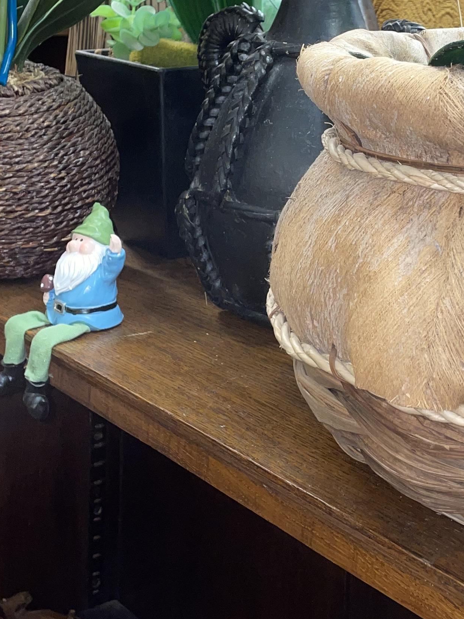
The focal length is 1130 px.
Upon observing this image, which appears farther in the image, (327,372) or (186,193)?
(186,193)

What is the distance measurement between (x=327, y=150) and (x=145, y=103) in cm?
38

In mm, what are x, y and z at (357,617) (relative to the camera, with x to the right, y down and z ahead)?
(119, 283, 1093)

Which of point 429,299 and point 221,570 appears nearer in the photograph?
point 429,299

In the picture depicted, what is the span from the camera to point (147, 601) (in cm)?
137

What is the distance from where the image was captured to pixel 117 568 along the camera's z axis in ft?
4.62

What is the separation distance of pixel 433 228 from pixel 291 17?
1.03 feet

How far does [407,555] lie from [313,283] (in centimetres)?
12

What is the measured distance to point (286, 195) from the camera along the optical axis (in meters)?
0.68

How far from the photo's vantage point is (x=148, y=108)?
854mm

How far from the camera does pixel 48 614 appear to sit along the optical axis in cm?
120

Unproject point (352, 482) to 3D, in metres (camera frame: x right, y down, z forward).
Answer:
(0.06, 0.08, 0.54)

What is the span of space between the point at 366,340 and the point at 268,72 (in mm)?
290

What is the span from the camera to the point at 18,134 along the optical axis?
778mm

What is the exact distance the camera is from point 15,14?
0.82m

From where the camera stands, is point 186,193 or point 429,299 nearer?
point 429,299

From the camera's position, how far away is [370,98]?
0.43 metres

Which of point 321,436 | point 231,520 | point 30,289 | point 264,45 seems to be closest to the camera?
point 321,436

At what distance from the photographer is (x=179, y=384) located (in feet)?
2.15

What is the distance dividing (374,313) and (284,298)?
0.25 ft

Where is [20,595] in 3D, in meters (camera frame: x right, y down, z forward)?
(-0.21, 0.29, 1.23)

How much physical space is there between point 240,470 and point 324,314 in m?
0.12

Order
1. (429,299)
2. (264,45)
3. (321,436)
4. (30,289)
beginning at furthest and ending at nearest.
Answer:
(30,289) > (264,45) > (321,436) > (429,299)
